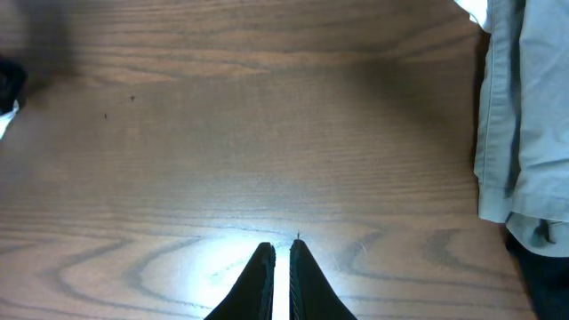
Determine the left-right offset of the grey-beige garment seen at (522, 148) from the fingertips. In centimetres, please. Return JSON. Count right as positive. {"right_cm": 21.2}
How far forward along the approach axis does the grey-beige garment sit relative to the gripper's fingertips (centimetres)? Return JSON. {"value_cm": 16.4}
